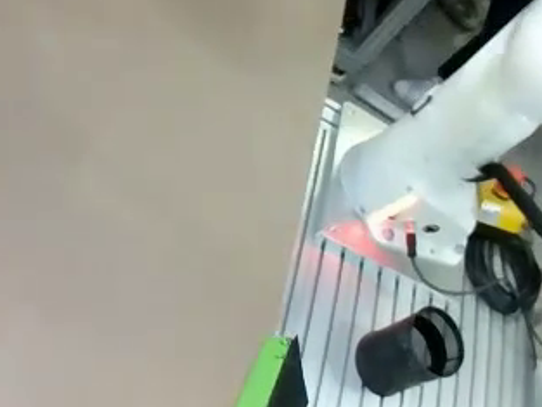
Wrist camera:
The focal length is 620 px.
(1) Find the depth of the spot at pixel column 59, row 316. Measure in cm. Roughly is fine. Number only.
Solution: 43
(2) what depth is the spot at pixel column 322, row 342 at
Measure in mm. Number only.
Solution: 681
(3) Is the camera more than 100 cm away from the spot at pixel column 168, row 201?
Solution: No.
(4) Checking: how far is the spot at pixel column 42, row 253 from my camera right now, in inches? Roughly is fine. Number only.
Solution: 17
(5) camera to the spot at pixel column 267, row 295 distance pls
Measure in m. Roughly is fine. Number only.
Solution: 0.53
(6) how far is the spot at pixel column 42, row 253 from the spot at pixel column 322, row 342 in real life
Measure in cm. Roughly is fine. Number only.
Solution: 35
